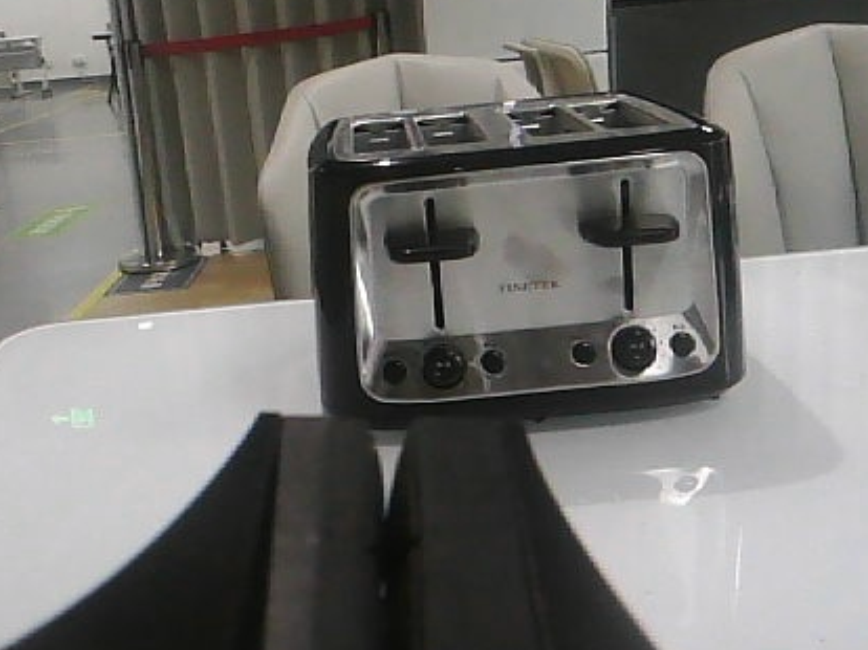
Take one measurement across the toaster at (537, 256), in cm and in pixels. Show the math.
True span ≈ 24.8 cm
Edges: (310, 275), (734, 240)
Apparent span = sqrt((734 - 310)^2 + (275 - 240)^2) = 425 px
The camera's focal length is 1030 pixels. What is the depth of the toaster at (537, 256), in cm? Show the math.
Depth = focal length * true span / apparent span = 1030 * 24.8 / 425 = 60.1 cm
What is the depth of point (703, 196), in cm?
58.8
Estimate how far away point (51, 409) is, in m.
0.72
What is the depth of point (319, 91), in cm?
141.5
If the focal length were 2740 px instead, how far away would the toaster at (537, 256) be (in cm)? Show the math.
Depth = focal length * true span / apparent span = 2740 * 24.8 / 425 = 159.9 cm
